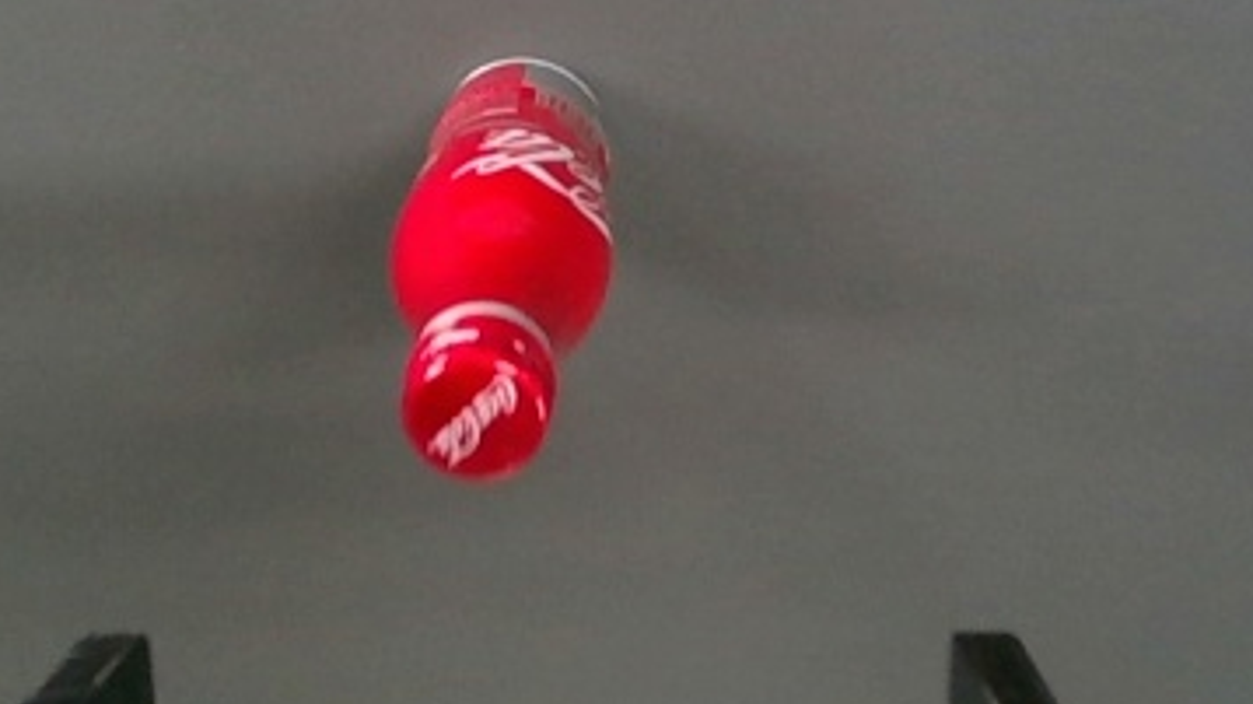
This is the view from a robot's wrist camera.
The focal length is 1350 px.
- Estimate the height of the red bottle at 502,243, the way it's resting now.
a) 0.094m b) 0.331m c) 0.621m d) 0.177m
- d
